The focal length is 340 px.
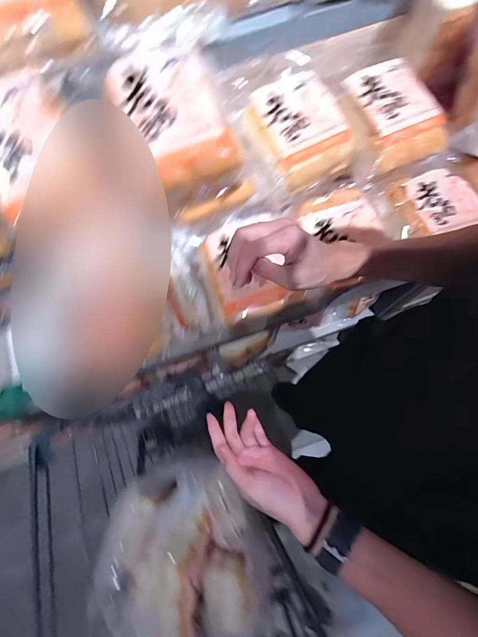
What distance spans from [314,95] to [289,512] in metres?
0.61

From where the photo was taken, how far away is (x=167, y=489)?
76.2cm

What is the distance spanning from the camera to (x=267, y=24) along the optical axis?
0.52 meters

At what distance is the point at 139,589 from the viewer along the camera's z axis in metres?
0.62

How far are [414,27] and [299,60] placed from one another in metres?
0.23

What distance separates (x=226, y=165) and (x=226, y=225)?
0.13 meters

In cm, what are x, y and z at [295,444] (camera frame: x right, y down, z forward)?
(21.7, 48.9, 139.4)

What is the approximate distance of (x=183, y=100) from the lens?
397 mm

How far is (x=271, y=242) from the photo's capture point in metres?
0.35

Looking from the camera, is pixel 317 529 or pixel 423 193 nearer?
pixel 317 529

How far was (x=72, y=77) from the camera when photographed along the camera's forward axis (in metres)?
0.43

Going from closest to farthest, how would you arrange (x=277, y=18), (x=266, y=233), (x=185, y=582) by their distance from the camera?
1. (x=266, y=233)
2. (x=277, y=18)
3. (x=185, y=582)

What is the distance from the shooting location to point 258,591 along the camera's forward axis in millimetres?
711

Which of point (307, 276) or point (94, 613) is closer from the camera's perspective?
point (307, 276)

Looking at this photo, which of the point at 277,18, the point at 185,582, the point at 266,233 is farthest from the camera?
the point at 185,582

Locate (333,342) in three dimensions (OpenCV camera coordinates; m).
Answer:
(0.367, 0.087, 1.371)

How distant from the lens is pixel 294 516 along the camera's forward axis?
410mm

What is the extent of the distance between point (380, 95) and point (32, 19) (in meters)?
0.51

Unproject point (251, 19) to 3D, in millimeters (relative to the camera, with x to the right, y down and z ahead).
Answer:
(19, -486, 518)

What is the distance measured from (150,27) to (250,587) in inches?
38.23

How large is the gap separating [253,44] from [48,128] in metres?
0.37

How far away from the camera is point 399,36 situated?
0.60 m

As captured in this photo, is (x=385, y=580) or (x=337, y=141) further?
(x=337, y=141)
